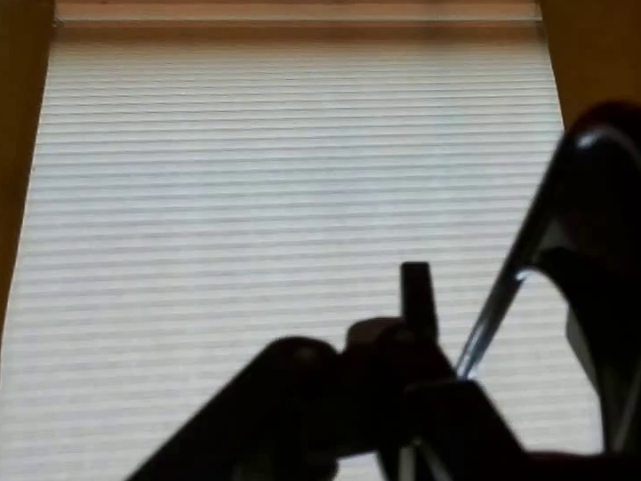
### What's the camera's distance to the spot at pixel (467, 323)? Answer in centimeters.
104.6

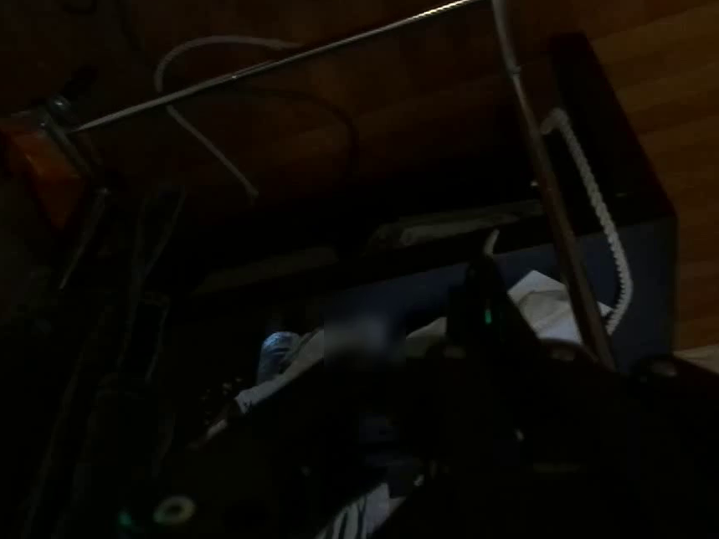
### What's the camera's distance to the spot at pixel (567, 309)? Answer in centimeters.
69.9

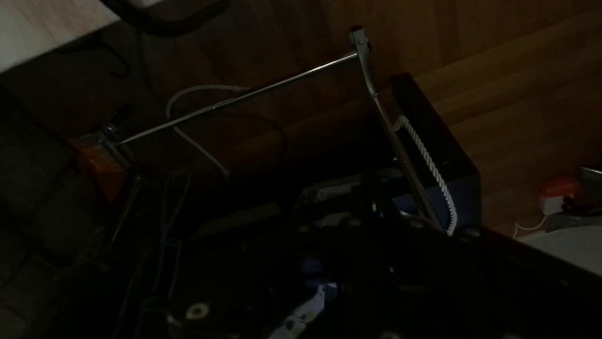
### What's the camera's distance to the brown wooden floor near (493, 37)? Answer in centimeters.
94.2

